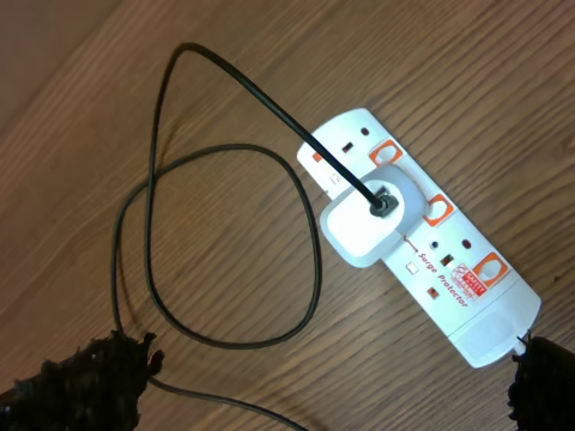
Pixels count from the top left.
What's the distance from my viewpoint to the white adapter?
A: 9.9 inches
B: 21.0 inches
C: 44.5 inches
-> A
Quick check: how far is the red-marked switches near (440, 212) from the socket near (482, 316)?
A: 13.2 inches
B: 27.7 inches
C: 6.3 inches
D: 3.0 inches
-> D
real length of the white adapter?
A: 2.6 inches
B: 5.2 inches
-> A
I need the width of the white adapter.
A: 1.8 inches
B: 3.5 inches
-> A
